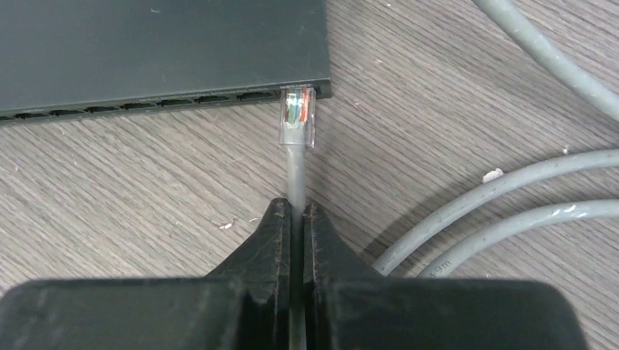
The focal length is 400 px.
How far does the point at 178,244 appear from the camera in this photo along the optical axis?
15.6 cm

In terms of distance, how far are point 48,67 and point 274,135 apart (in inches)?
3.25

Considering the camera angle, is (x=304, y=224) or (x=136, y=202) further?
(x=136, y=202)

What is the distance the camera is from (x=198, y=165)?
0.16 metres

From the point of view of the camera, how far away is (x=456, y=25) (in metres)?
0.15

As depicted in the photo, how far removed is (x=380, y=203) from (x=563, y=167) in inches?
2.67

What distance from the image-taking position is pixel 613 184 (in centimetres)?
14.4

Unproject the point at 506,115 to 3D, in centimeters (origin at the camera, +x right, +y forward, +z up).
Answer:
(7.5, 14.9, 2.3)

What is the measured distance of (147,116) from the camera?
16.0 centimetres

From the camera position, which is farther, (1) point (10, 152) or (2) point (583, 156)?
(1) point (10, 152)

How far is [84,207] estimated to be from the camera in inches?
6.30

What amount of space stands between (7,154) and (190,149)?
8.0cm

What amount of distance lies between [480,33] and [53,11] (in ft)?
0.52

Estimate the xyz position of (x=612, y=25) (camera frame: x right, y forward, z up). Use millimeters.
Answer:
(115, 147, 57)

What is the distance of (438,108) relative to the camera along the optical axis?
15.1 cm

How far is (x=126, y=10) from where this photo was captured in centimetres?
13.4

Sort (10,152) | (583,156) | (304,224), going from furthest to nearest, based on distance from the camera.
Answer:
(10,152) → (583,156) → (304,224)

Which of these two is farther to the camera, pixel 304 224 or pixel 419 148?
pixel 419 148

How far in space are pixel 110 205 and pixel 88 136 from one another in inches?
1.20

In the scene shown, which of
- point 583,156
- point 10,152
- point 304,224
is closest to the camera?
point 304,224

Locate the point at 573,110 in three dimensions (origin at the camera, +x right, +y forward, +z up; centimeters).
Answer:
(9.9, 14.7, 2.4)

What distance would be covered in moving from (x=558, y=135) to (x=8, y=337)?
0.549 feet

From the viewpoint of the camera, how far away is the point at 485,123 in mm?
149
